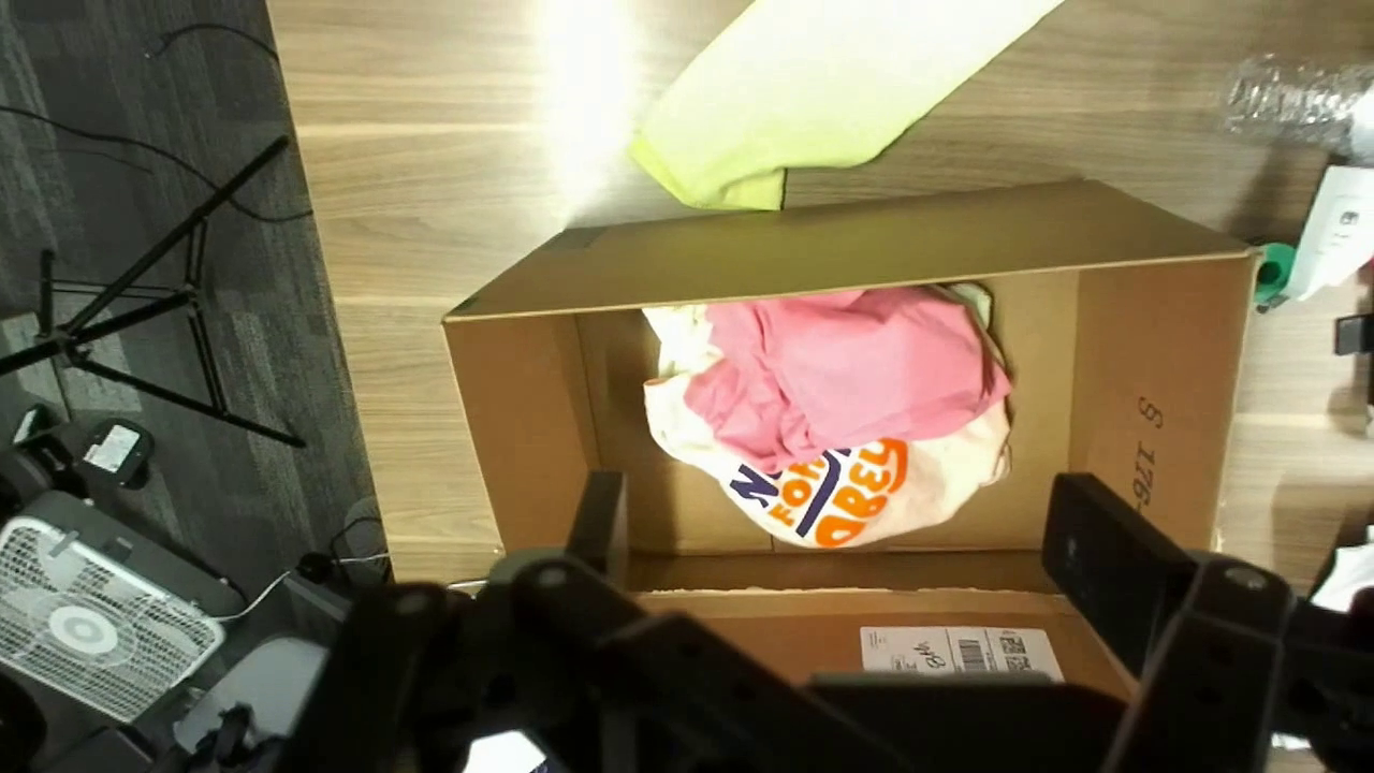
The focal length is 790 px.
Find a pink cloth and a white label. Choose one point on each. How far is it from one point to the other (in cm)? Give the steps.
Pink cloth: at (861, 366), depth ≈ 64.4 cm
White label: at (927, 651), depth ≈ 65.5 cm
Difference in the image plane ≈ 24.4 cm
Depth difference = 65.5 - 64.4 = 1.1 cm
Total distance = √(difference in the image plane² + depth difference²) = √(24.4² + 1.1²) = 24.4 cm
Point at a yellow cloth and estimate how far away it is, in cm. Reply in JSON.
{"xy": [822, 73], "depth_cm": 64.3}
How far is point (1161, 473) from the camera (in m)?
0.528
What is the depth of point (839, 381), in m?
0.652
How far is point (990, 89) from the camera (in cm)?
63.8
